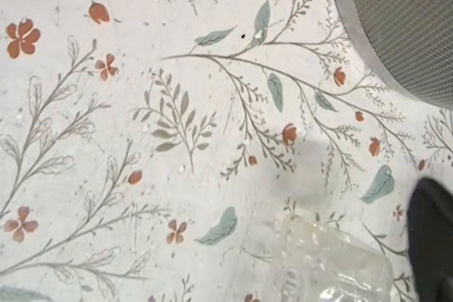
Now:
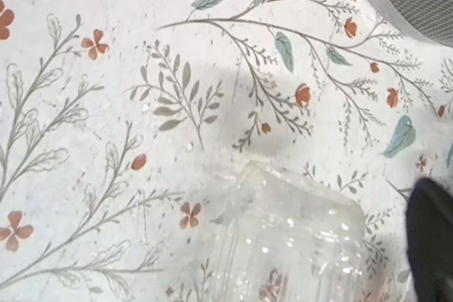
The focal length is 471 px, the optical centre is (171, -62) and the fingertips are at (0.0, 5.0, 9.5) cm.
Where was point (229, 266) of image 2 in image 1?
[208, 284]
